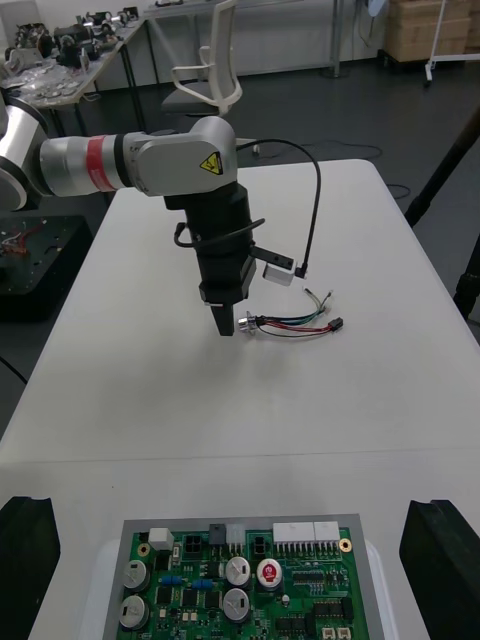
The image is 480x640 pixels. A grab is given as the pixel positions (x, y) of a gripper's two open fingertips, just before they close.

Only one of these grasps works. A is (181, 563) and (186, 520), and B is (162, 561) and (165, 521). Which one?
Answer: B

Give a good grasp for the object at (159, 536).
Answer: [[161, 514], [163, 570]]

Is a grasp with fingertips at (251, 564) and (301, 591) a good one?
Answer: No

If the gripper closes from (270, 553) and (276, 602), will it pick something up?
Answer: Yes

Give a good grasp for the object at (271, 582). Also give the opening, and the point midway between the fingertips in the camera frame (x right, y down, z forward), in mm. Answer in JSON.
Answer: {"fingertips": [[254, 534], [288, 624]], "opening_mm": 60, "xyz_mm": [26, 186, 283]}

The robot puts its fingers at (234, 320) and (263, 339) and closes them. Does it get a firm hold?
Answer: Yes

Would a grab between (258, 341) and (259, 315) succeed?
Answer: Yes

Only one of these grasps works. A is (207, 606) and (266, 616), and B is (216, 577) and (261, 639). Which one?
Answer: A

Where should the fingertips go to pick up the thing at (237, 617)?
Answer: [[212, 597], [261, 626]]

